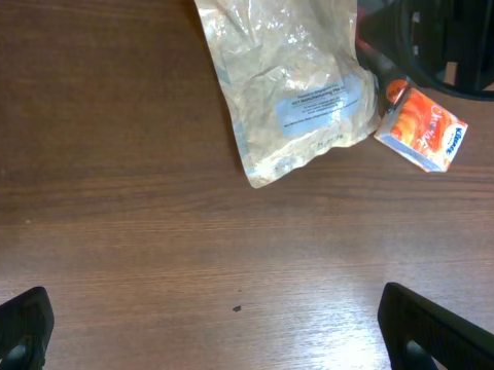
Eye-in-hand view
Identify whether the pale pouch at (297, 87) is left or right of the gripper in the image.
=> right
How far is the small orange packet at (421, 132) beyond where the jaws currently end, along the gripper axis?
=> ~23.0cm
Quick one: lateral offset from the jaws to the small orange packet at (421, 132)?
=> right 18.9cm
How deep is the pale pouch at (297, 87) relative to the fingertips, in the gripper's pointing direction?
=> ~22.3cm
